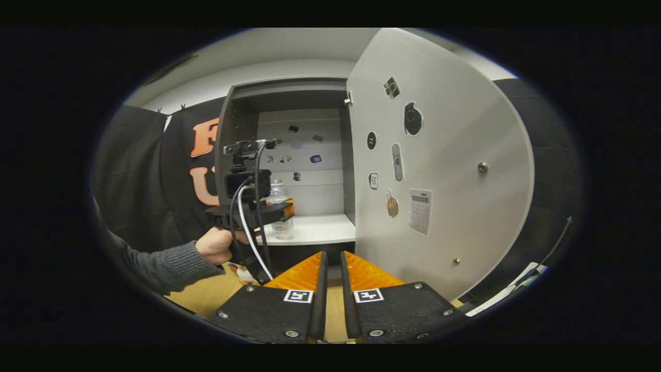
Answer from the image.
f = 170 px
- Find the depth of the point at (311, 306). I need it in cm. No need to be exact. Digits only.
= 6
- Find the depth of the point at (413, 233). I need it in cm. No need to be exact. Digits only.
= 18
- Find the depth of the point at (447, 260). I need it in cm. No need to be exact. Digits only.
= 12
- Find the depth of the point at (300, 278). I need it in cm. No need to be exact. Digits only.
= 10
